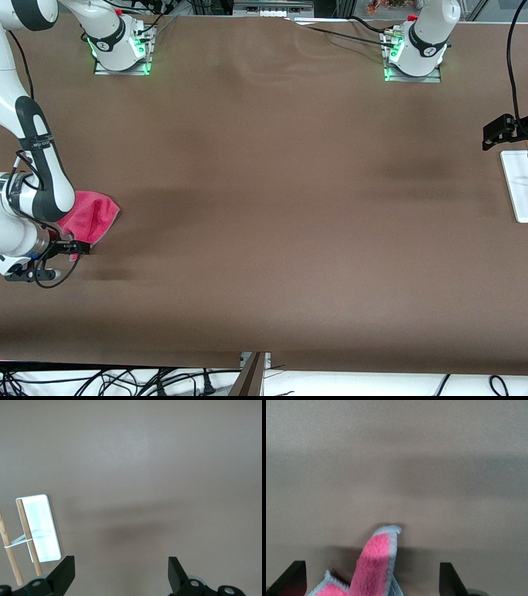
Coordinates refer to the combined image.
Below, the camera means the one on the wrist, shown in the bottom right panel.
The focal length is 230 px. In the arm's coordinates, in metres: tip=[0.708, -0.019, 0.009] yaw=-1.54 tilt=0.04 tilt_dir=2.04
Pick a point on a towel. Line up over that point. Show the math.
Towel: pixel (370, 578)
Where the gripper would land: (375, 567)
Offset right in the image ≈ -0.002 m
Offset up in the image ≈ -0.002 m
Image right, in the arm's axes = (cos(yaw), sin(yaw)) = (cos(-1.54), sin(-1.54)) = (0.031, -1.000)
Image up, in the arm's axes = (-sin(yaw), cos(yaw)) = (1.000, 0.031)
Move = offset right · image right + offset up · image up = -0.002 · (0.031, -1.000) + (-0.002) · (1.000, 0.031) = (-0.002, 0.002) m
Goal = tip + move = (0.708, -0.019) + (-0.002, 0.002) = (0.706, -0.017) m
Distance to move = √((-0.002)² + 0.002²) = 0.003 m
Lined up before the move (within 0.02 m)? 0.003 < 0.02, so yes
